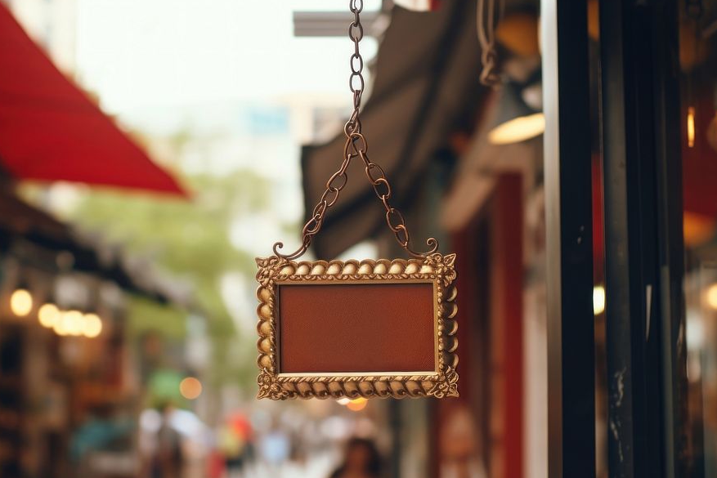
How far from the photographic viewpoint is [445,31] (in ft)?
15.0

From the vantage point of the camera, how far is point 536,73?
390cm

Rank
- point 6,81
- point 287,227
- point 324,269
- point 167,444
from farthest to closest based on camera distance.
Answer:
point 287,227 > point 167,444 > point 6,81 > point 324,269

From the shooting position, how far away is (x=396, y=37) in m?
4.34

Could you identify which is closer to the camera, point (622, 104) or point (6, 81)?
point (622, 104)

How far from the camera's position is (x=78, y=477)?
13208mm

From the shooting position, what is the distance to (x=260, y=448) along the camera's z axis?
31.0 meters

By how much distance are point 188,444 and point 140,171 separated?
1834 centimetres

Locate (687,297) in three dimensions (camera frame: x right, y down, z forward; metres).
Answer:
(0.77, 0.14, 2.15)

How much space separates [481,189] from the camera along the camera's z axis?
7067 mm

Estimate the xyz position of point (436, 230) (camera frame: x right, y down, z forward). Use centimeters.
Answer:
(73, -8, 866)

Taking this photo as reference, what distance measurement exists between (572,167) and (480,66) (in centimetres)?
339

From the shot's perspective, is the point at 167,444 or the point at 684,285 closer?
the point at 684,285

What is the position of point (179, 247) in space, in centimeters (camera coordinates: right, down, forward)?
(-546, 27, 2813)

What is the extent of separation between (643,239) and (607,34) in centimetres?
51

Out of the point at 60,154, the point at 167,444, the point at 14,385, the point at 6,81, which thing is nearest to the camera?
the point at 6,81

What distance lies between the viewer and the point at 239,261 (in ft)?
93.2

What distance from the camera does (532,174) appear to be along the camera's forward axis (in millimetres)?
5176

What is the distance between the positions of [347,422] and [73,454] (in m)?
25.8

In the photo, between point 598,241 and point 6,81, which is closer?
point 598,241

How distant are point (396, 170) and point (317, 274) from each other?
589cm

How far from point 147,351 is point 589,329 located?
93.1 ft

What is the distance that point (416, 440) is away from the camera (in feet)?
30.9
